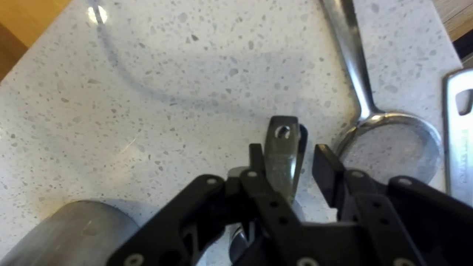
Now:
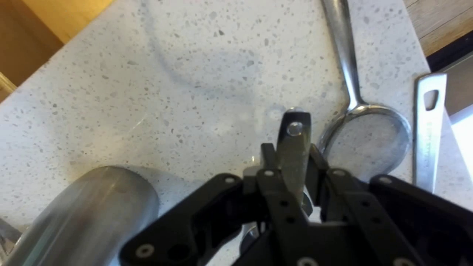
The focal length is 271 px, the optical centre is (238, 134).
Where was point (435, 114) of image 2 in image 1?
[470, 119]
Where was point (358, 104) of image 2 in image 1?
[372, 113]
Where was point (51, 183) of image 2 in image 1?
[22, 222]
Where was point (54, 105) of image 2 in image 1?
[12, 135]
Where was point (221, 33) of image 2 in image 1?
[194, 38]
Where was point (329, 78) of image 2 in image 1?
[333, 83]
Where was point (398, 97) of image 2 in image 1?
[422, 101]
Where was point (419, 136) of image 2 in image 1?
[452, 147]
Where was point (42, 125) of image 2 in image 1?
[2, 159]
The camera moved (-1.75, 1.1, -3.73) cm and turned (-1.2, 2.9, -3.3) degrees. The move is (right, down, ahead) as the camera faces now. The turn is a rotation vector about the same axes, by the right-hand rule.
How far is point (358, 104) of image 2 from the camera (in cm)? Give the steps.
Match in image 1: (372, 113)
Lens distortion: small
With the camera's turn undone = (372, 113) rotated by (1.2, -2.9, 3.3) degrees = (357, 115)
Parallax in y = 115 - 104 = 11 px
Pixels from centre = 115 - 134 = -19 px
Depth = (focal length * move down - pixels from centre * move ahead) / parallax = (271 * 1.1 - (-19) * (-3.73)) / 11 = (298.1 - 70.87) / 11 = 227.23 / 11 = 20.7 cm
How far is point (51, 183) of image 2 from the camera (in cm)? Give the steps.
Match in image 1: (22, 222)
Lens distortion: small
With the camera's turn undone = (22, 222) rotated by (1.2, -2.9, 3.3) degrees = (-5, 206)
Parallax in x = -5 - 51 = -56 px
Pixels from centre = -5 - 238 = -243 px
Depth = (focal length * move right - pixels from centre * move ahead) / parallax = (271 * (-1.75) - (-243) * (-3.73)) / (-56) = (-474.25 - 906.39) / (-56) = -1380.64 / (-56) = 24.7 cm
